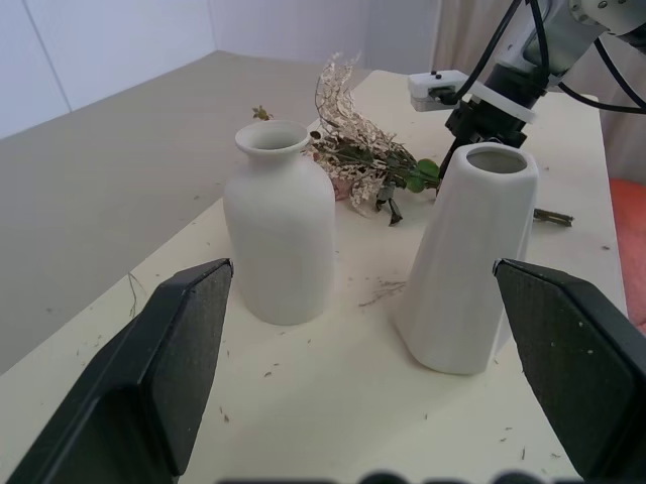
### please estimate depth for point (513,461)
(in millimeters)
~220 mm

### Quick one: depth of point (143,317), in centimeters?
~6.9 cm

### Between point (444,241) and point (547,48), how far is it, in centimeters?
~22.1 cm

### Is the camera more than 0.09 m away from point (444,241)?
yes

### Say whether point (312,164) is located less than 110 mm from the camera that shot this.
no

